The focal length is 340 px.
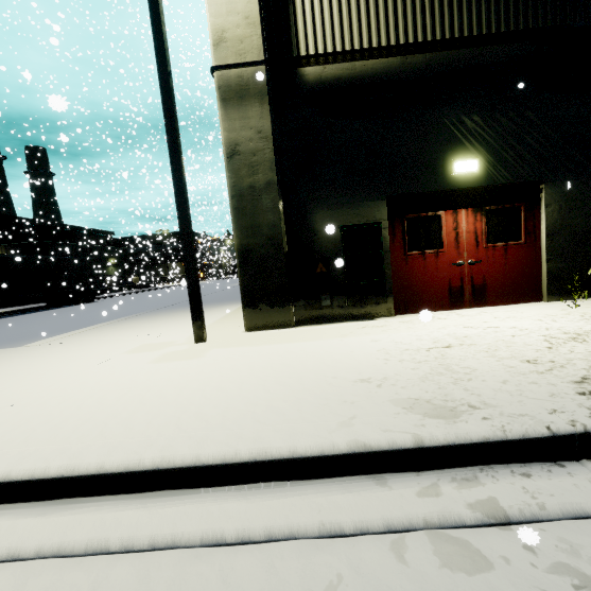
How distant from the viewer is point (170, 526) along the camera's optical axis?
1.93 m

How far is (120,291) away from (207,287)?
1455cm

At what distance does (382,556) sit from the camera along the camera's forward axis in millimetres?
1644

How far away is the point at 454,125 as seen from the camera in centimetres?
635

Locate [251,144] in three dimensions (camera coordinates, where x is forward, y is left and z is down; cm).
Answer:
(638, 79, -278)

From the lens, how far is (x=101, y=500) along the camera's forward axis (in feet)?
7.36

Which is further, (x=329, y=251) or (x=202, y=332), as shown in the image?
(x=329, y=251)

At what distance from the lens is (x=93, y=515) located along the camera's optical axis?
209cm

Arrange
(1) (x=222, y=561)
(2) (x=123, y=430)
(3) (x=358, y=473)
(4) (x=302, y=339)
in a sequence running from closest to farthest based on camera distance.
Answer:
1. (1) (x=222, y=561)
2. (3) (x=358, y=473)
3. (2) (x=123, y=430)
4. (4) (x=302, y=339)

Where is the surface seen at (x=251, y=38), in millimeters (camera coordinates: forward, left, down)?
(6213, 767, -4595)

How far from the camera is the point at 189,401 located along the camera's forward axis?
3.31m

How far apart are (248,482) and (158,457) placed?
616mm

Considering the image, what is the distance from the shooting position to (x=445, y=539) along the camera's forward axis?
5.59ft

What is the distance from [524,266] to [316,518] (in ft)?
22.2

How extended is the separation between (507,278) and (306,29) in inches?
241

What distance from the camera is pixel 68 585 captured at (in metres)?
1.71

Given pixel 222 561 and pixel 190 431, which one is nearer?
pixel 222 561

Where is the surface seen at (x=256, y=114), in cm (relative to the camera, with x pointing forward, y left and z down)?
(633, 71, -332)

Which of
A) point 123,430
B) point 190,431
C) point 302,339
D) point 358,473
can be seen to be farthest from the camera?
point 302,339

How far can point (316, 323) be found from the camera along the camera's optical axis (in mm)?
6839

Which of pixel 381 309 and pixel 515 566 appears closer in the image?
pixel 515 566

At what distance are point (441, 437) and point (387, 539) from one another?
71 cm

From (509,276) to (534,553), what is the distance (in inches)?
244
